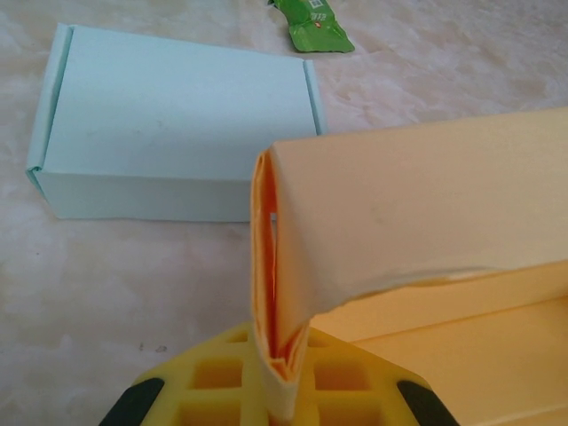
Is the point at (326,29) nearer to the point the photo was taken from than the point at (195,177)?
A) No B) Yes
A
How far from the camera would you say the point at (550,52) is?
A) 123 centimeters B) 62 centimeters C) 87 centimeters D) 44 centimeters
D
What depth does the camera see the point at (204,98) at?
A) 9 centimeters B) 20 centimeters
B
